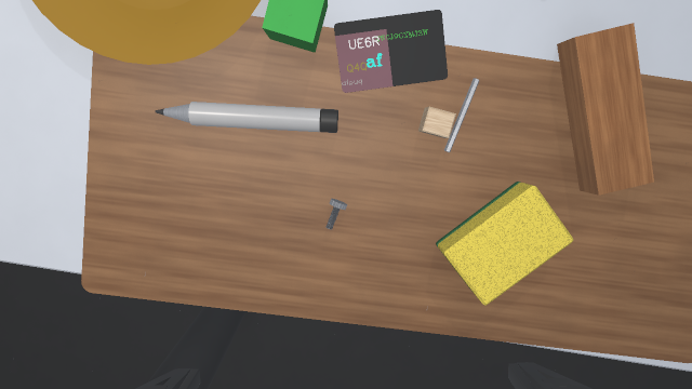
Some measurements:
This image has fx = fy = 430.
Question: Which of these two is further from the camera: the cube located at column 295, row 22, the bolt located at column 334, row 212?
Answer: The bolt

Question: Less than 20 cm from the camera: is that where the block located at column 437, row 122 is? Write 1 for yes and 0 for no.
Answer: 0

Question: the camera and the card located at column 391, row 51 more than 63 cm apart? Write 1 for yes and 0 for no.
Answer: 0

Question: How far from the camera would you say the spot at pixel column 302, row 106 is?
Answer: 34 cm

